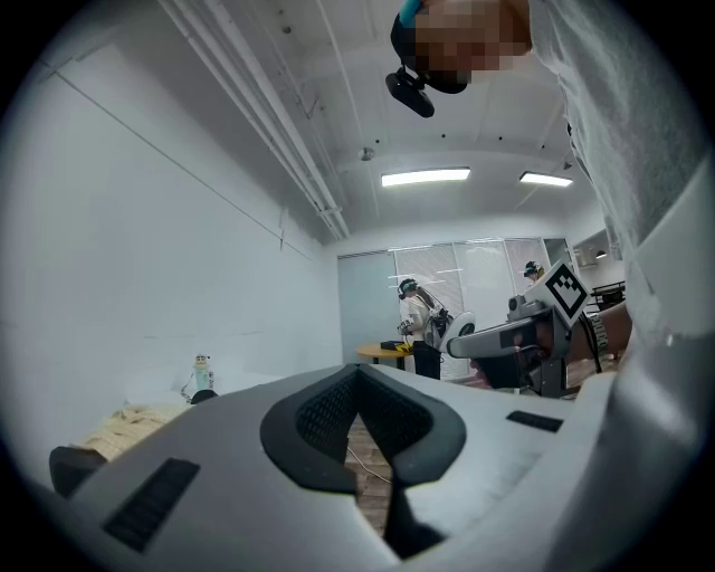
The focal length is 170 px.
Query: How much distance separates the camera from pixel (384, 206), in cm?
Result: I'd say 314.3 centimeters.
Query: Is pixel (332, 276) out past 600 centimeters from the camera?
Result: no
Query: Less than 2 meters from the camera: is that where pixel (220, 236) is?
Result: yes
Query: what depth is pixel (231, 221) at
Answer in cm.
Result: Maybe 119.3 centimeters.
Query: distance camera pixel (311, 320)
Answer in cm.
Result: About 244.9 centimeters.
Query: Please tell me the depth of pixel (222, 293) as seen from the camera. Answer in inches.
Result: I'd say 42.8 inches.
